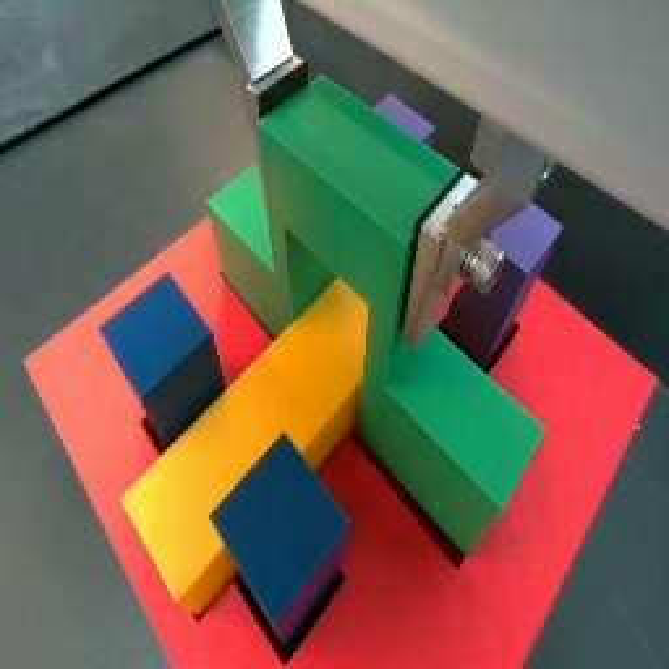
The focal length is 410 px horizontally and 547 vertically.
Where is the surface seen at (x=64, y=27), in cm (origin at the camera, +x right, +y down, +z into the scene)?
(-23.5, -20.6, 36.1)

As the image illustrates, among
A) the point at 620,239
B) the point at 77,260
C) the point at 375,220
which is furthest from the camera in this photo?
the point at 77,260

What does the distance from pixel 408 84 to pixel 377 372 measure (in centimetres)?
32.1

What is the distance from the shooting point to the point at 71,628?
0.201 m

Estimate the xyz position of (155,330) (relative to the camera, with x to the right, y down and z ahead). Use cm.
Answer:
(-6.2, -0.1, 14.7)

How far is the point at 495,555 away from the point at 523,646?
0.026 meters

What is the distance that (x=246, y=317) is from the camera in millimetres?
216

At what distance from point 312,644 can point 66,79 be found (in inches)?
15.97

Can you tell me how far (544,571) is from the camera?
0.546 ft

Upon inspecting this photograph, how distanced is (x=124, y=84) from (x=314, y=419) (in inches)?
14.52

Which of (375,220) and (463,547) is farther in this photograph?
(463,547)

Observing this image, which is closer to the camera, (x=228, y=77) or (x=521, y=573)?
(x=521, y=573)

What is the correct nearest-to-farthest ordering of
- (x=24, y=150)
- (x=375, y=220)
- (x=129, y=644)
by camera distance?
(x=375, y=220) < (x=129, y=644) < (x=24, y=150)

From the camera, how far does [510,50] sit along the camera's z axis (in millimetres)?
65

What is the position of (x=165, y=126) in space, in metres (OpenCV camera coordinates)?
(-0.146, -0.141, 0.366)

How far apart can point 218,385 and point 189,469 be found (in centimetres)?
2.8

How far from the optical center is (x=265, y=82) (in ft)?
0.430

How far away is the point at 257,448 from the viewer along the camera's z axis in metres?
0.156

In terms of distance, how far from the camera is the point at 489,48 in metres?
0.067

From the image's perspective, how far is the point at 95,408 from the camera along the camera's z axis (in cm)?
19.2

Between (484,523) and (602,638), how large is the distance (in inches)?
4.81

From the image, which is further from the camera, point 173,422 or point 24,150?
point 24,150

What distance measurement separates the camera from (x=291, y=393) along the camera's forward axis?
16.7 centimetres
